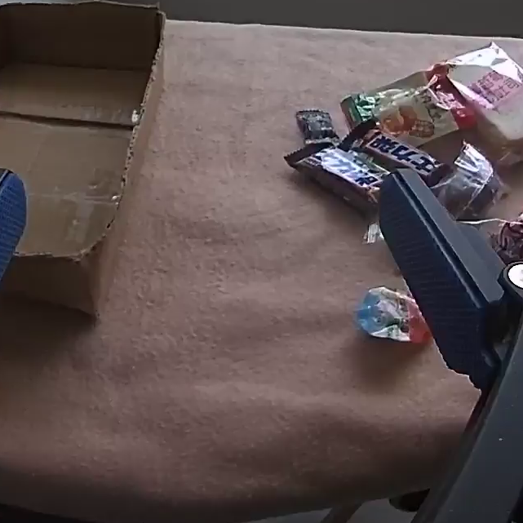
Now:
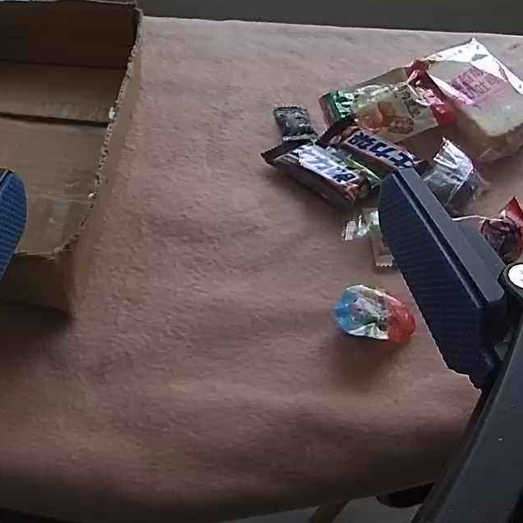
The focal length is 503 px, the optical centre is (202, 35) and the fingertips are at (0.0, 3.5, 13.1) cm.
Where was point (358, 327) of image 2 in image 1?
[381, 329]
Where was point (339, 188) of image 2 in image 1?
[361, 191]
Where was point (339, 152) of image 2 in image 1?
[361, 155]
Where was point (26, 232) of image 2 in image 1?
[34, 233]
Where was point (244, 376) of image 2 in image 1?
[266, 377]
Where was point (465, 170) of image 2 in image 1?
[485, 173]
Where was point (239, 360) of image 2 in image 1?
[262, 361]
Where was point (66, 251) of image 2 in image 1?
[93, 253]
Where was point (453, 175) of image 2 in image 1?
[473, 178]
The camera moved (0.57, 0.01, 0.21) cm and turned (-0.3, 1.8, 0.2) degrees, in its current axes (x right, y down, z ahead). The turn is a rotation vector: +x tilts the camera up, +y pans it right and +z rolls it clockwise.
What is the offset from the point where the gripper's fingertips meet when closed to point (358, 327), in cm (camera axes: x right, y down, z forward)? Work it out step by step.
In image 1: (381, 329)
Lens distortion: too large to triangulate
Estimated depth ≈ 21.9 cm
Right of the camera ≈ 8.1 cm
Down from the camera ≈ 15.1 cm
Offset = (right, down, depth) - fingertips = (8.1, 15.1, 21.9) - (0.0, 3.5, 13.1) = (8.1, 11.6, 8.8) cm
Between the fingers? no
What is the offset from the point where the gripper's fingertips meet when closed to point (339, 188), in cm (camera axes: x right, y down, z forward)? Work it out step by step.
In image 1: (361, 191)
Lens distortion: too large to triangulate
Estimated depth ≈ 30.5 cm
Right of the camera ≈ 8.9 cm
Down from the camera ≈ 9.9 cm
Offset = (right, down, depth) - fingertips = (8.9, 9.9, 30.5) - (0.0, 3.5, 13.1) = (8.9, 6.4, 17.4) cm
Between the fingers? no
